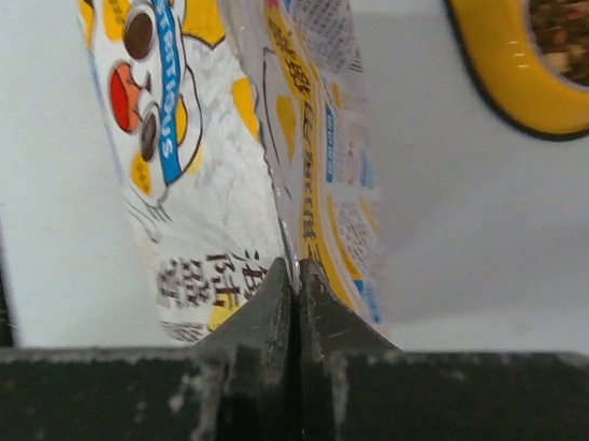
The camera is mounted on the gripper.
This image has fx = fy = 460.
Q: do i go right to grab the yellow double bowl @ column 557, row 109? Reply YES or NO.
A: YES
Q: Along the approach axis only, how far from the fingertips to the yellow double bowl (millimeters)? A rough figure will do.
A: 278 millimeters
